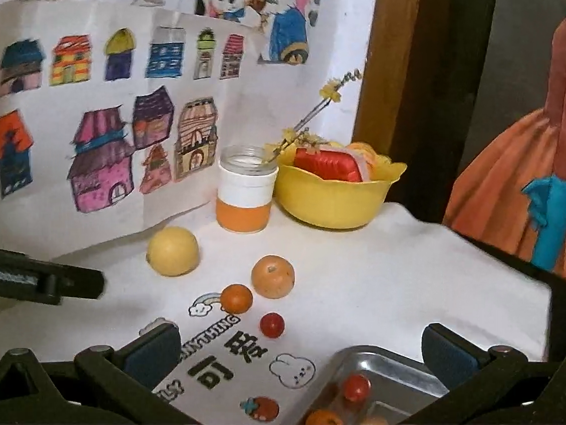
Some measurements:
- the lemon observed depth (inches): 15.5
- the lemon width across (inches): 2.3
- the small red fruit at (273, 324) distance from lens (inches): 13.9
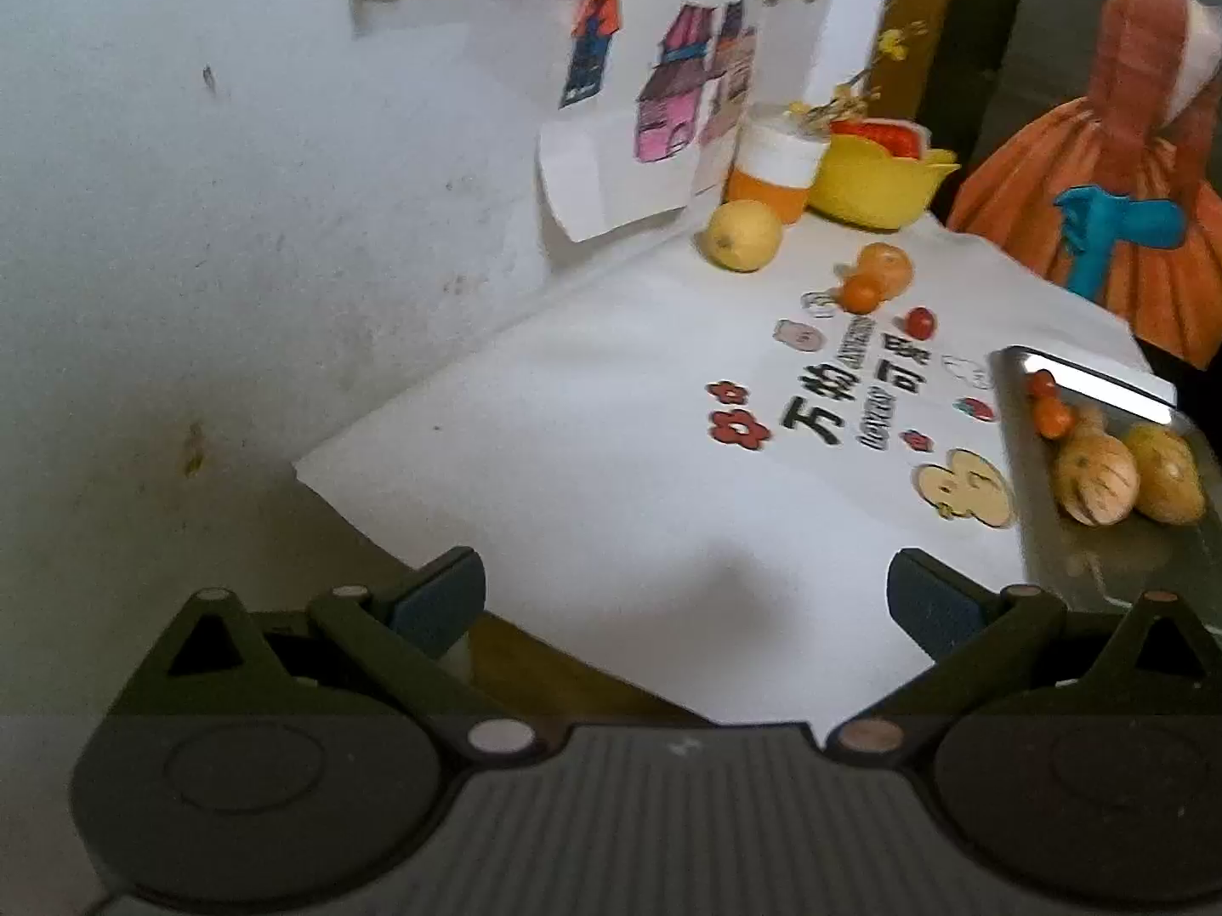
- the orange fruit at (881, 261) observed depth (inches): 18.8
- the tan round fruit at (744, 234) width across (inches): 2.2
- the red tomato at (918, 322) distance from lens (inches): 17.4
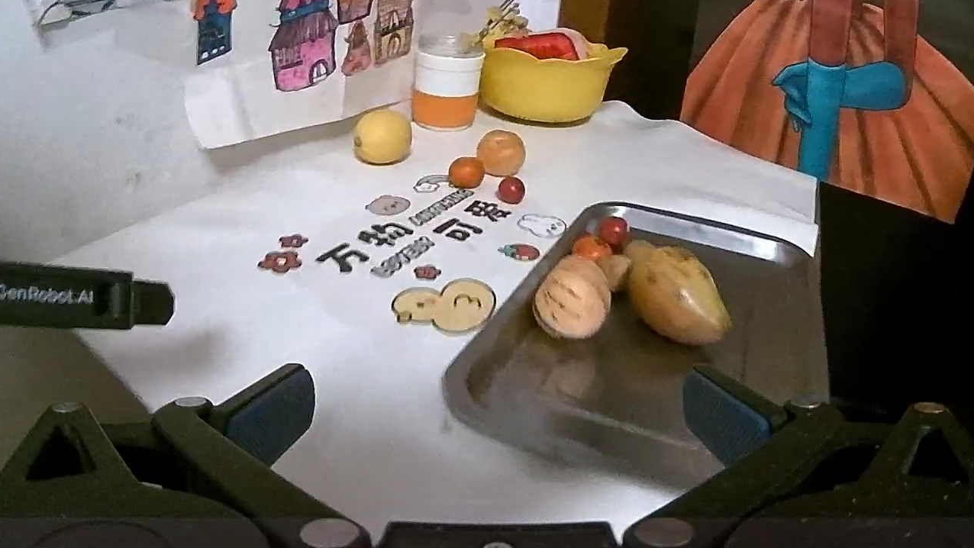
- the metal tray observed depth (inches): 11.7
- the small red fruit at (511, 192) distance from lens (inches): 20.1
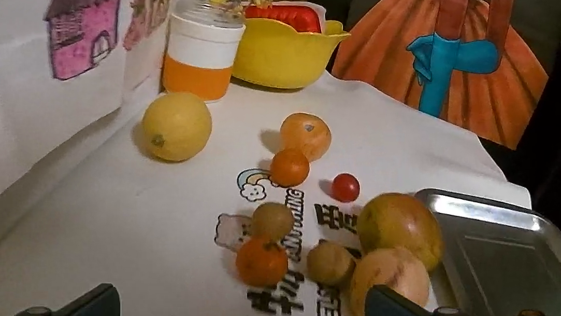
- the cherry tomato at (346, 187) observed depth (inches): 12.2
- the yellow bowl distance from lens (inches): 17.9
